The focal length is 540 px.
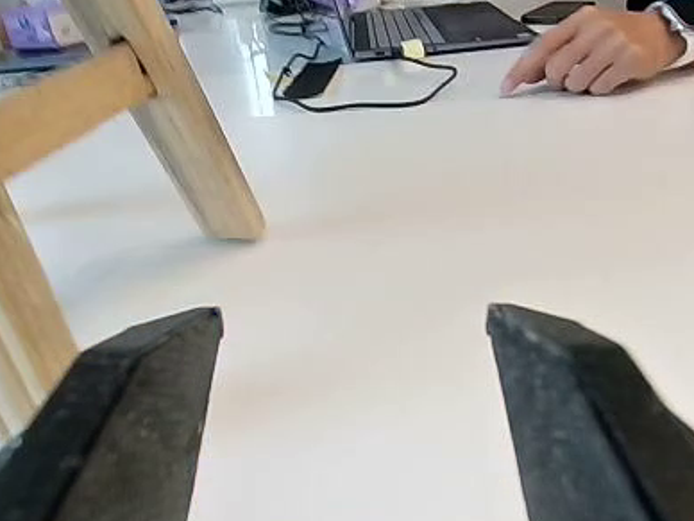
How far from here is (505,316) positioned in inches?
3.55

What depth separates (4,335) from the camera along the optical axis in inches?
6.65

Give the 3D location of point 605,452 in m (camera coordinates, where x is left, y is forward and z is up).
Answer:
(-0.028, 0.057, -0.021)

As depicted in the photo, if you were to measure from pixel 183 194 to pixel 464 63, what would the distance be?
15.54 inches

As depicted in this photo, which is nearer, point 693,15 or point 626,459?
point 626,459

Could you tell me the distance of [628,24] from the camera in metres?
0.450

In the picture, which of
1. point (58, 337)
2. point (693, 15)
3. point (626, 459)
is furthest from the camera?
point (693, 15)

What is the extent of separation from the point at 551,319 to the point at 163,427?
60 mm

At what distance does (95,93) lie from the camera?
0.724 ft

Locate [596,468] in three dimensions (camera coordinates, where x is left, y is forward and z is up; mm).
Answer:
(-28, 58, -23)

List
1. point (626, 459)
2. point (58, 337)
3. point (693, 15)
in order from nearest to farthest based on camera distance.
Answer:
1. point (626, 459)
2. point (58, 337)
3. point (693, 15)

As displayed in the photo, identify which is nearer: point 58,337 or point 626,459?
point 626,459

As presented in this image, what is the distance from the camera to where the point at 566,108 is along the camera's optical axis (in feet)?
1.405

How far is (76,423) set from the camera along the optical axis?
6.2cm

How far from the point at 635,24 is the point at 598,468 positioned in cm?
49.8

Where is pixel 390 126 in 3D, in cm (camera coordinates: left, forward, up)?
(-3.4, 42.7, 10.4)

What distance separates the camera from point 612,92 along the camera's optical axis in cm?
45.3

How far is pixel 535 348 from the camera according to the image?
0.076 metres

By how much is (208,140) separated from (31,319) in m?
0.125

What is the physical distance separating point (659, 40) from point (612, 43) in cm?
4.9

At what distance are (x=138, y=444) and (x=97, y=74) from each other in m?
0.197

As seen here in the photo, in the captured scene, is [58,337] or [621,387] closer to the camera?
[621,387]

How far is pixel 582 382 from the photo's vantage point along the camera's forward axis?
0.064 metres
